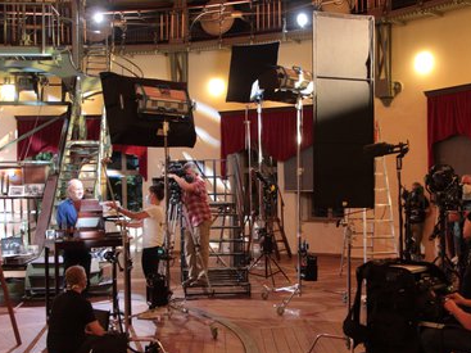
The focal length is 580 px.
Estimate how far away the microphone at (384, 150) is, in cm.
475.8
